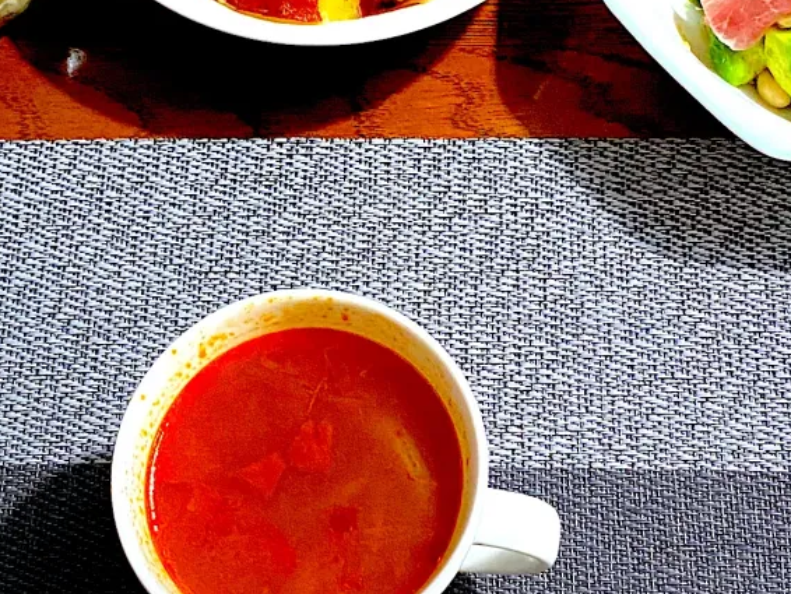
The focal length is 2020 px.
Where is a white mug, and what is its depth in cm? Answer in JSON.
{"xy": [477, 517], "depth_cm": 47.4}
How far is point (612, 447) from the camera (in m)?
0.545
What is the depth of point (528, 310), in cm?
56.4
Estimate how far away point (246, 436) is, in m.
0.488
